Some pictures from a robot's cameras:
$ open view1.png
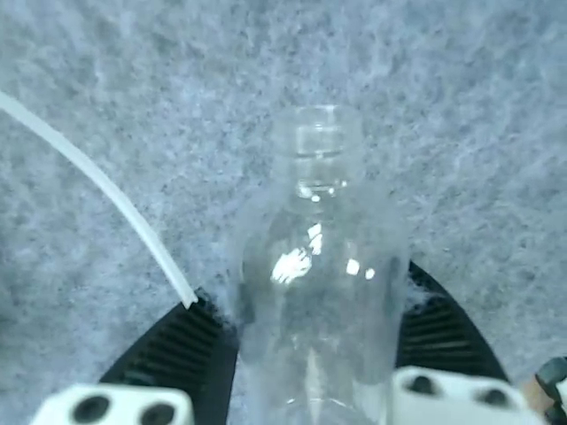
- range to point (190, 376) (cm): 8.6
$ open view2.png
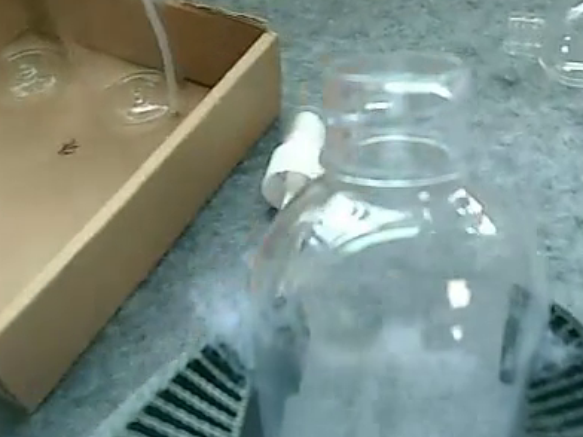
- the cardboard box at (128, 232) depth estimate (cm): 21.5
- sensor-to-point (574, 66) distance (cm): 29.6
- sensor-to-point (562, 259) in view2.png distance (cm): 23.2
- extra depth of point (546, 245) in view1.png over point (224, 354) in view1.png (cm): 2.4
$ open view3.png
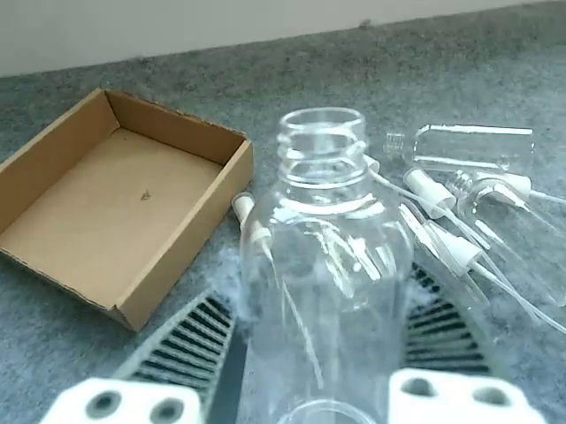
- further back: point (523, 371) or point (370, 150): point (370, 150)
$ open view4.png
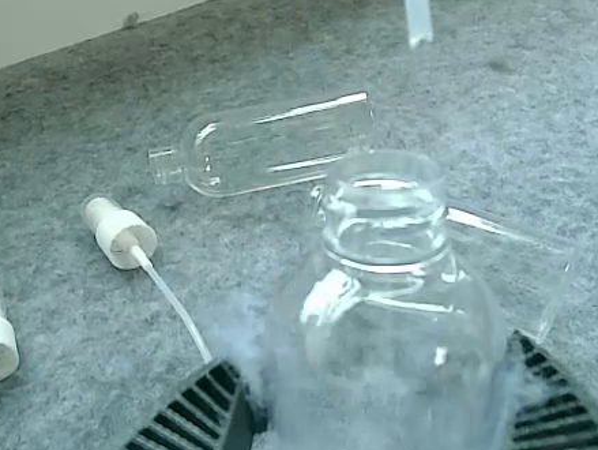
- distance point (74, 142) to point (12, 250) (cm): 8.8
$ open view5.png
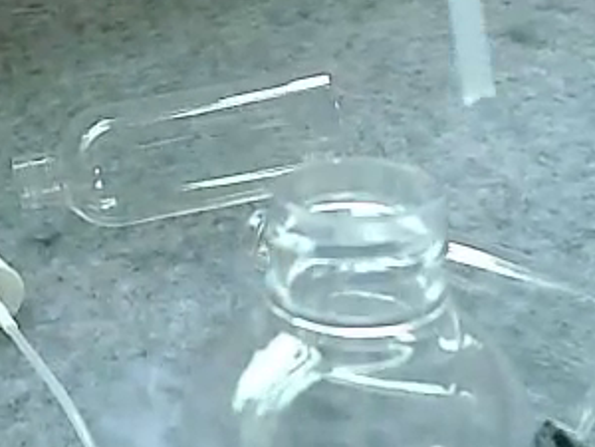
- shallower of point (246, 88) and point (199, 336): point (199, 336)
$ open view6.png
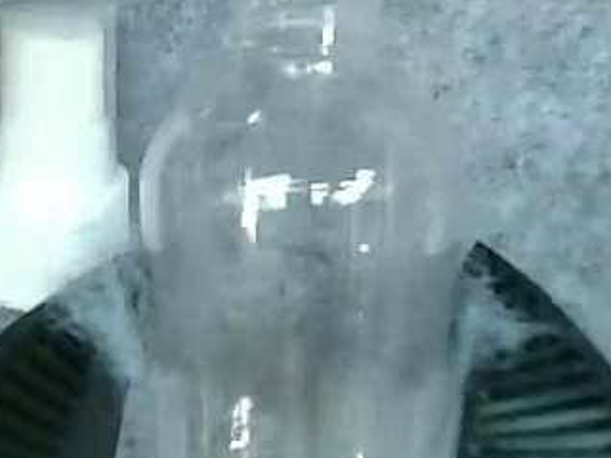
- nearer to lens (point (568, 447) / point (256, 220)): point (568, 447)
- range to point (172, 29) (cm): 12.1
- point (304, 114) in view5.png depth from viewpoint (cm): 36.7
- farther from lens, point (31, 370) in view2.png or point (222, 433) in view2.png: point (31, 370) in view2.png
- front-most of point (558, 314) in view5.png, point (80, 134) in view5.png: point (558, 314) in view5.png
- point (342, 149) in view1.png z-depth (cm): 10.4
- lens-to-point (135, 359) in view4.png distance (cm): 24.3
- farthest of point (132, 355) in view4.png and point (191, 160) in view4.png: point (191, 160) in view4.png
